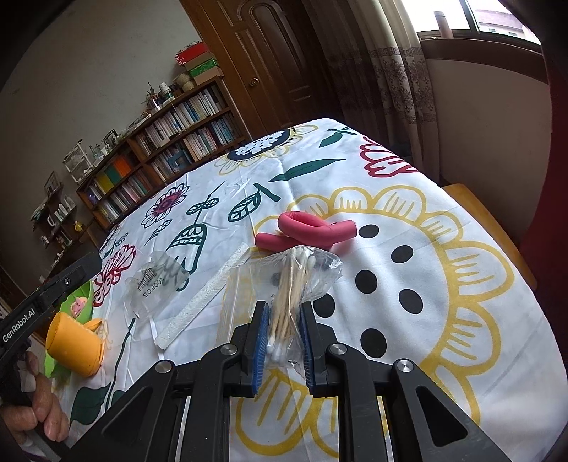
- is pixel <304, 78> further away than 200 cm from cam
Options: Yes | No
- No
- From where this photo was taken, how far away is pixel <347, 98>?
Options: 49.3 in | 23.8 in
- 49.3 in
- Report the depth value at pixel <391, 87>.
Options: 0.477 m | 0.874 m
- 0.874 m
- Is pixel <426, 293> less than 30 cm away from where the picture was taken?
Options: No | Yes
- Yes
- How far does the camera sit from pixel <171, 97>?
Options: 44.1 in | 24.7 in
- 44.1 in
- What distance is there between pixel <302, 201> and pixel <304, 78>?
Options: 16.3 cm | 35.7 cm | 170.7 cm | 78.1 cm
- 170.7 cm
